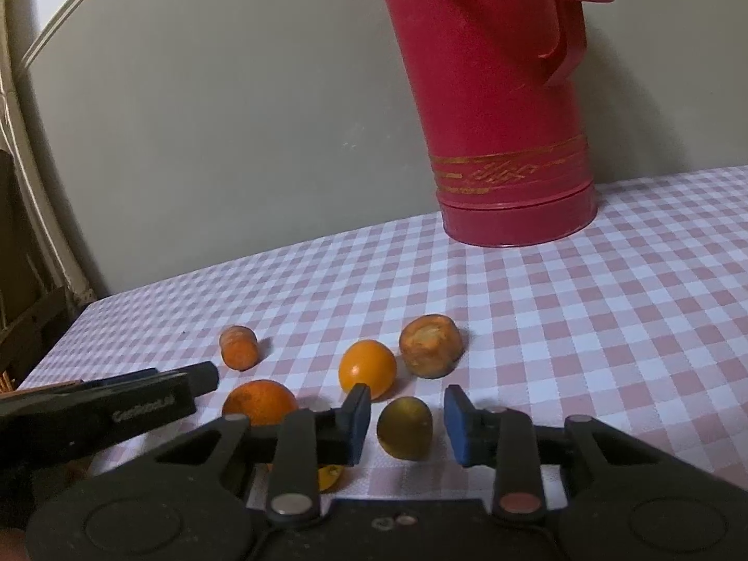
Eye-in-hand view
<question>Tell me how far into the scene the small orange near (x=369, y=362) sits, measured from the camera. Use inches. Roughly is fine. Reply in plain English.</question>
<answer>The small orange near (x=369, y=362) is at a depth of 8 in.</answer>
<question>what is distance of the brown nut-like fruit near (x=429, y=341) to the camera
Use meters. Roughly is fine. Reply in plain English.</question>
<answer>In this image, the depth of the brown nut-like fruit near (x=429, y=341) is roughly 0.20 m.</answer>
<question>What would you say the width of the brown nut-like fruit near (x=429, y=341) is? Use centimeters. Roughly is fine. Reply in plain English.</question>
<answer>The brown nut-like fruit near (x=429, y=341) measures 3 cm across.</answer>
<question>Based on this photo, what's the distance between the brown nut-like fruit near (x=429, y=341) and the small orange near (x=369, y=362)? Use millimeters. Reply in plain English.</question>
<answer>Taking depth into account, the brown nut-like fruit near (x=429, y=341) and the small orange near (x=369, y=362) are 33 mm apart.</answer>
